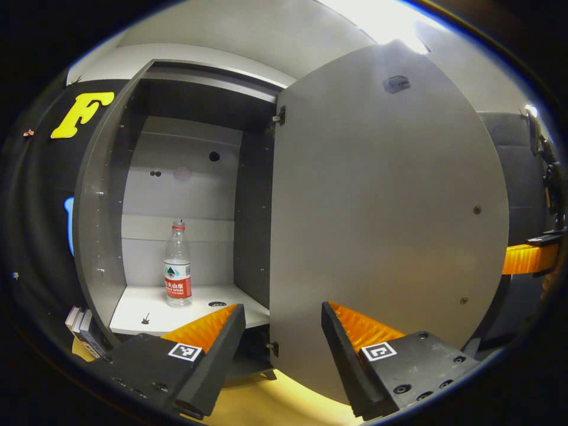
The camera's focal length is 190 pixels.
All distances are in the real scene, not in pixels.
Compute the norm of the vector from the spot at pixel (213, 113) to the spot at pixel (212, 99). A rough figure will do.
Approx. 10 centimeters

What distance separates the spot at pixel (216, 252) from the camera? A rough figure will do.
Approx. 56 centimeters

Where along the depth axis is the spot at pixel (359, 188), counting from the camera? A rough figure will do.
Approx. 21 centimeters

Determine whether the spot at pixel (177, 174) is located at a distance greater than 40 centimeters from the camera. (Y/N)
Y

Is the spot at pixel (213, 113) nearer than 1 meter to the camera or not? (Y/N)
Y

